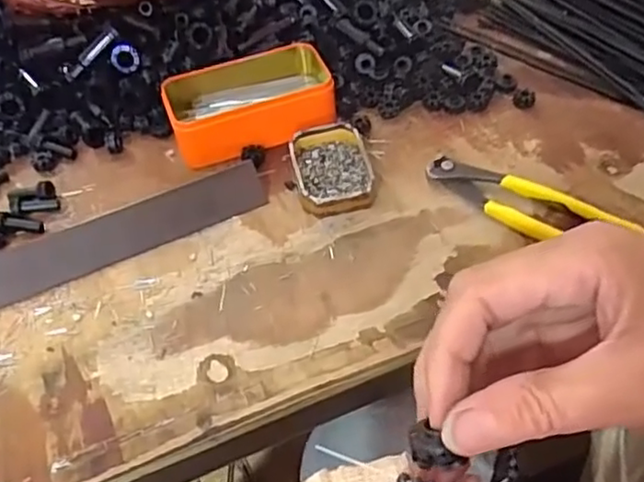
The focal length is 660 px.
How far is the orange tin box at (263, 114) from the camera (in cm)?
58.7
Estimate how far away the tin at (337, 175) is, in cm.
54.6
